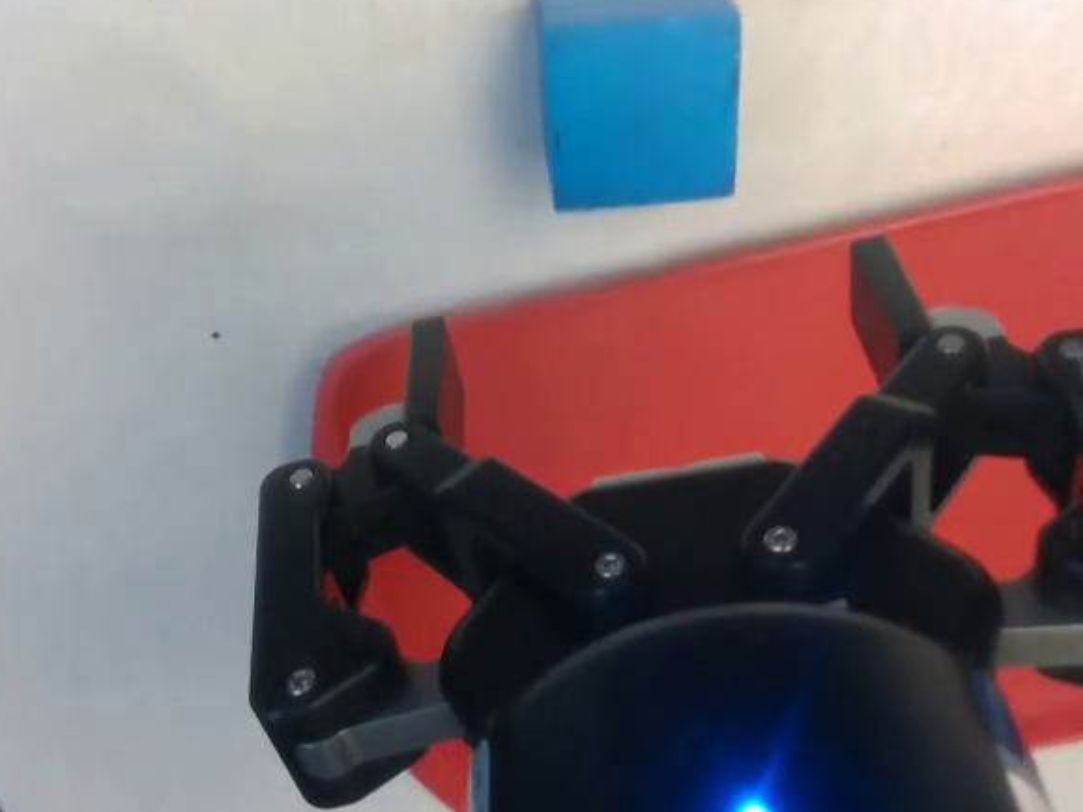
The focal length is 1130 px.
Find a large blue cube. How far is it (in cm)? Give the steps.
Position in the image: (640, 60)
Endpoints: (543, 98), (737, 98)
Size in pixels = 737 − 543 = 194 px
True size ≈ 4.9 cm
Distance from the camera = focal length × true size / size in pixels = 1130 × 4.9 / 194 = 28.5 cm
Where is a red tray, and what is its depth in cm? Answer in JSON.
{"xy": [728, 356], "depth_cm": 39.2}
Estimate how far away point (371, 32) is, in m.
0.333
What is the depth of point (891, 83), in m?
0.345
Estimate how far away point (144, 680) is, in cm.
47.5
